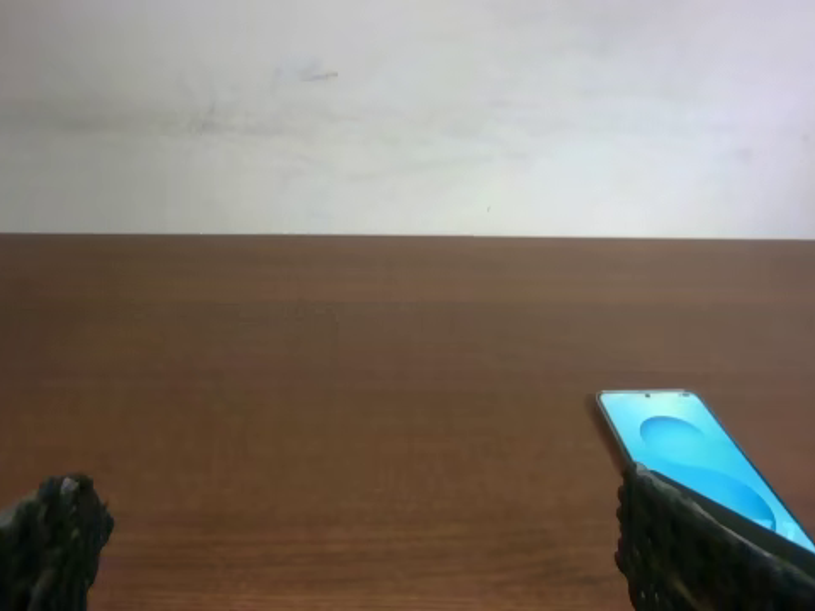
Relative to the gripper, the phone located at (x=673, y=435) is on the right.
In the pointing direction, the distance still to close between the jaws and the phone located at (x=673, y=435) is 199 millimetres.
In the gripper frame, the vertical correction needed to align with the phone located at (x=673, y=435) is 149 millimetres down.
